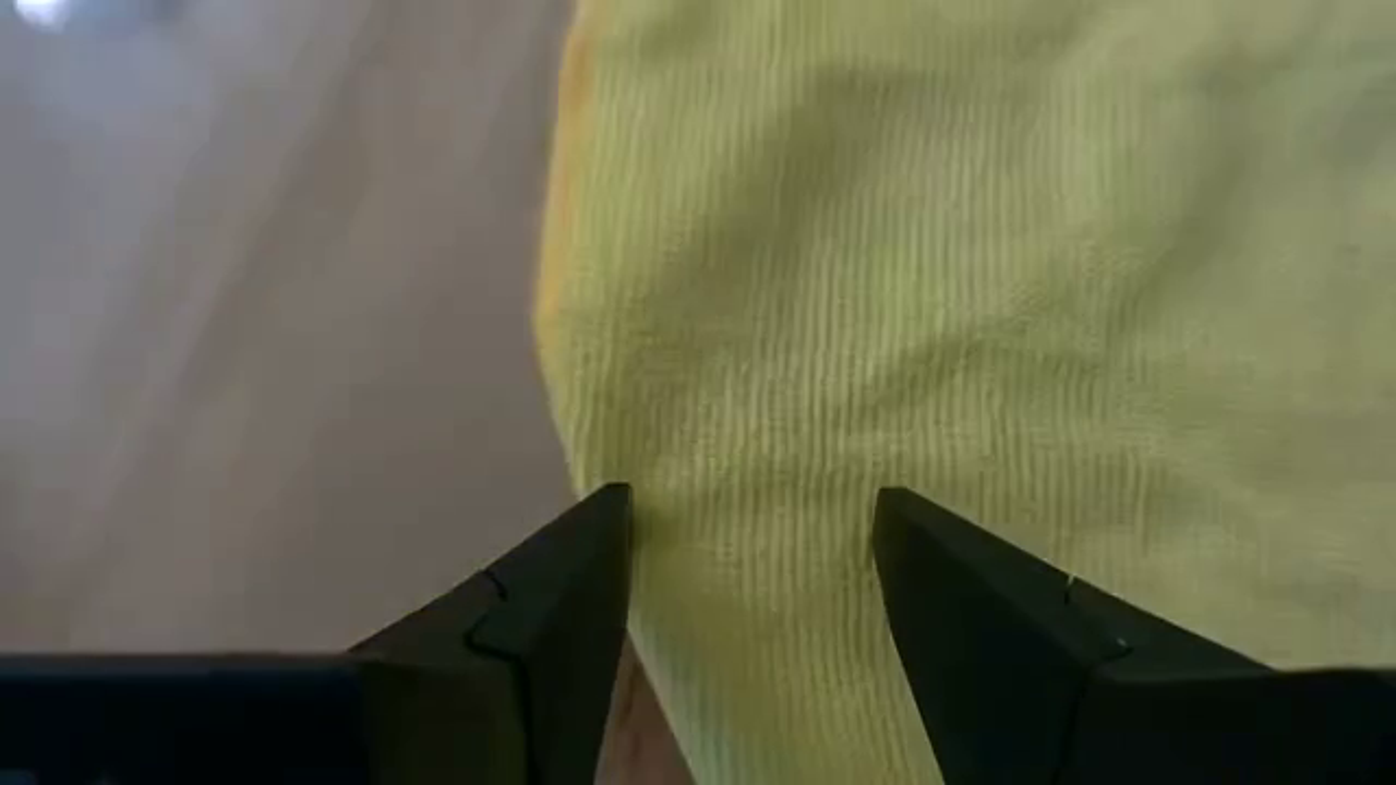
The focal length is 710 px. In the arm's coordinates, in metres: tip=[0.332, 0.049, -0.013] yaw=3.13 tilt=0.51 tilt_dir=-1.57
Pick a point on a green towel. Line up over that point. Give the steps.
Green towel: pixel (971, 240)
Where the gripper would land: (769, 522)
Offset right in the picture ~ 0.033 m
Offset up in the picture ~ 0.044 m
Picture right, in the arm's axes = (cos(yaw), sin(yaw)) = (cos(3.13), sin(3.13)) = (-1.000, 0.012)
Picture up, in the arm's axes = (-sin(yaw), cos(yaw)) = (-0.012, -1.000)
Move = offset right * picture right + offset up * picture up = 0.033 * (-1.000, 0.012) + 0.044 * (-0.012, -1.000) = (-0.034, -0.044) m
Goal = tip + move = (0.332, 0.049) + (-0.034, -0.044) = (0.298, 0.005) m
Length of the move = sqrt((-0.034)**2 + (-0.044)**2) = 0.056 m
Lined up already (within 0.02 m)? 0.056 >= 0.02, so no
